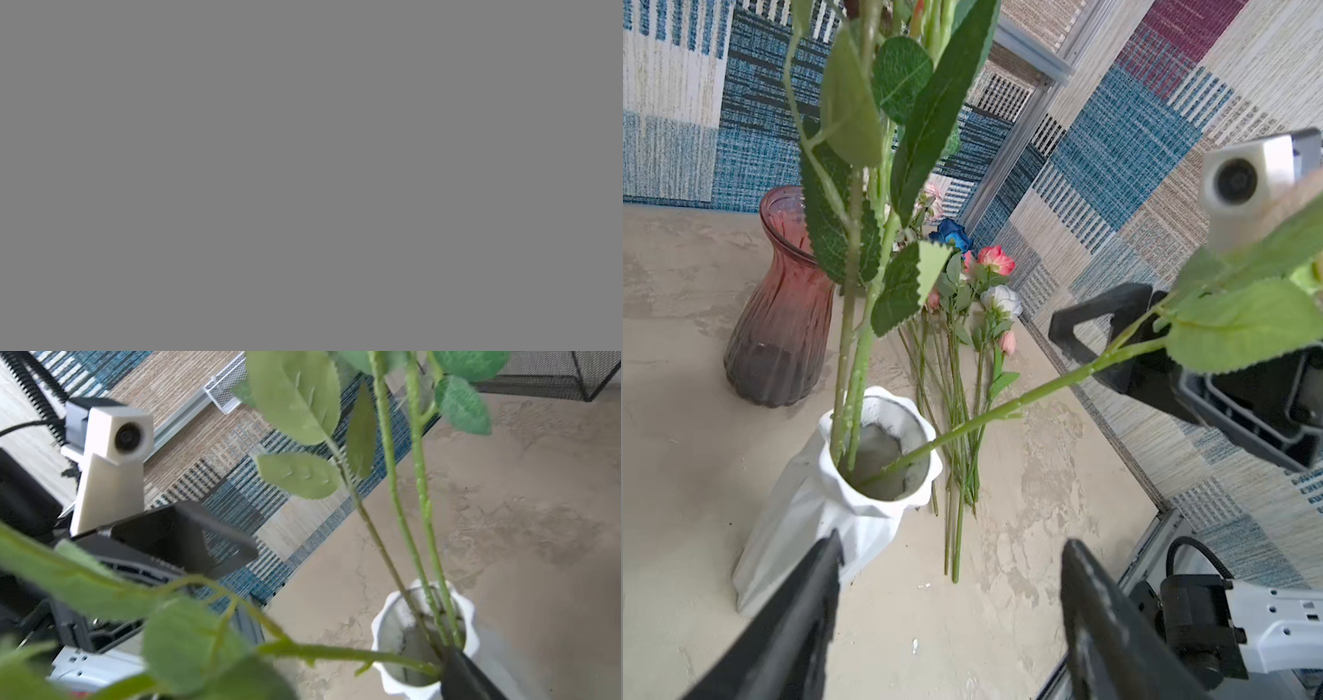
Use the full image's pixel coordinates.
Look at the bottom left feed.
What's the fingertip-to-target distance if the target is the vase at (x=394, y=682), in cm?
About 11.7 centimetres straight-line.
